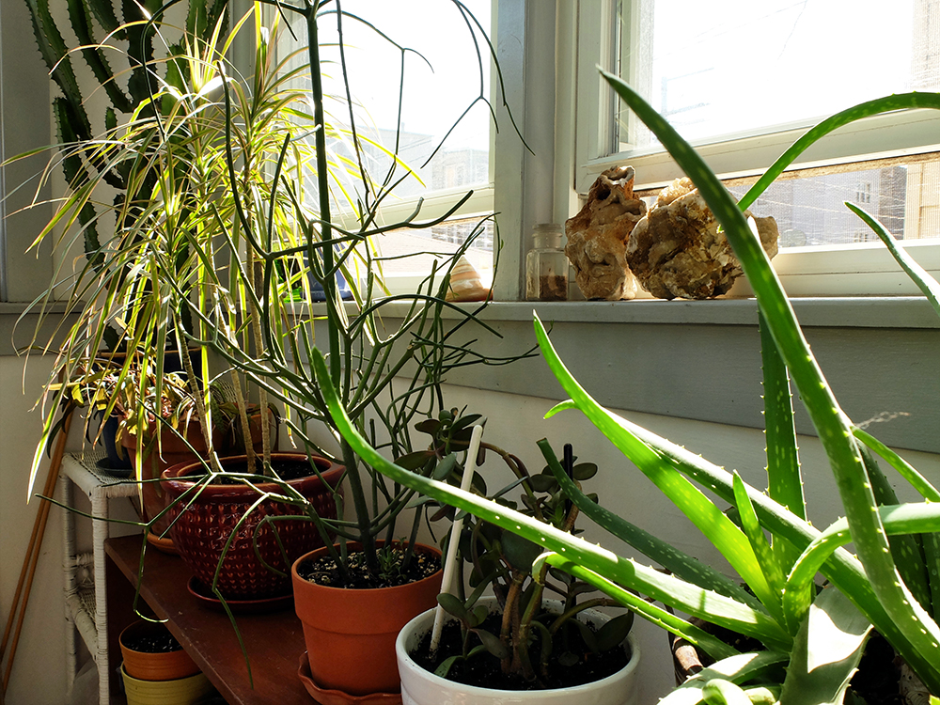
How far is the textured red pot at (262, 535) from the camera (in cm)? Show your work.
Endpoints: (162, 518), (337, 517)
Actual size ≈ 22.9 cm
Size in the image = √((337 - 162)² + (518 - 517)²) = 175 px
Focal length ≈ 680 px
Depth = focal length · actual size / size in the image = 680 · 22.9 / 175 = 89.0 cm
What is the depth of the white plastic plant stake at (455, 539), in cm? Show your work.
Endpoints: (476, 425), (435, 653)
Actual size ≈ 19.5 cm
Size in the image = √((476 - 435)² + (653 - 425)²) = 232 px
Depth = focal length · actual size / size in the image = 680 · 19.5 / 232 = 57.2 cm
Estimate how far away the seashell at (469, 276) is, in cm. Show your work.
Endpoints: (464, 255), (464, 301)
Actual size ≈ 6.4 cm
Size in the image = 301 - 255 = 46 px
Depth = focal length · actual size / size in the image = 680 · 6.4 / 46 = 94.6 cm
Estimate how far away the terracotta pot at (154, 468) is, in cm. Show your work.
Endpoints: (152, 423), (152, 517)
Actual size ≈ 16.7 cm
Size in the image = 517 - 423 = 94 px
Depth = focal length · actual size / size in the image = 680 · 16.7 / 94 = 120.8 cm
